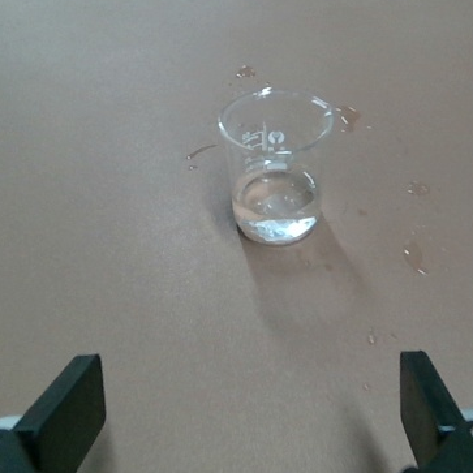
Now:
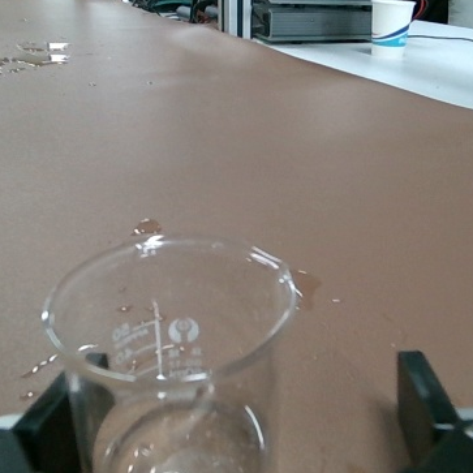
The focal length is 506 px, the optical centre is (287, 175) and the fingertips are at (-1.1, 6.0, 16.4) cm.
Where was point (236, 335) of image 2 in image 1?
[302, 140]
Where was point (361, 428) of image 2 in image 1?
[369, 195]
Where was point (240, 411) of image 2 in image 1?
[301, 174]
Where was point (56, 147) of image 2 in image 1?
[172, 4]
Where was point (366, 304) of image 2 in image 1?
[388, 131]
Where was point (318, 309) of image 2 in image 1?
[356, 131]
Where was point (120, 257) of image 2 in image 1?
[247, 99]
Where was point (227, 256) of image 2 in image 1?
[300, 100]
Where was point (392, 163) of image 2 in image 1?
[435, 22]
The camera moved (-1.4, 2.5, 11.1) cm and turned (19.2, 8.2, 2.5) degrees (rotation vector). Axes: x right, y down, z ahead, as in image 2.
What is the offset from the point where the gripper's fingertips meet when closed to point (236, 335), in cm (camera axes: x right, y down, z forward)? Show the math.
Match in image 1: (302, 140)
Lens distortion: small, but there's too little parallax to triangulate reliably
Depth by eye ≈ 18.4 cm
Right of the camera = (x − centre x) × depth ÷ focal length = (236 − 287) × 18.4 ÷ 506 = -1.9 cm
Down from the camera = (y − centre y) × depth ÷ focal length = (335 − 175) × 18.4 ÷ 506 = 5.8 cm
From the fingertips = (right, down, depth) − fingertips = (-1.9, 5.8, 18.4) − (-1.1, 6.0, 16.4) = (-0.8, -0.2, 2.0) cm
Between the fingers? no
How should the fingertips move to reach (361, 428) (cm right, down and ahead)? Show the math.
Match in image 1: (369, 195)
Lens distortion: small
With the camera's turn undone = (369, 195) rotated by (-19.2, -8.2, -2.5) degrees = (303, 370)
Shift in x = 303 − 361 = -58 px
Pixels from centre = 303 − 287 = 16 px
Depth = (focal length × move right − pixels from centre × move ahead) ÷ shift = (506 × (-1.4) − 16 × 11.1) ÷ (-58) = (-708.4 − 177.6) ÷ (-58) = -886 ÷ (-58) = 15.3 cm
Right of the camera = (x − centre x) × depth ÷ focal length = (361 − 287) × 15.3 ÷ 506 = 2.2 cm
Down from the camera = (y − centre y) × depth ÷ focal length = (428 − 175) × 15.3 ÷ 506 = 7.7 cm
From the fingertips = (right, down, depth) − fingertips = (2.2, 7.7, 15.3) − (-1.1, 6.0, 16.4) = (3.3, 1.7, -1.1) cm
Between the fingers? maybe
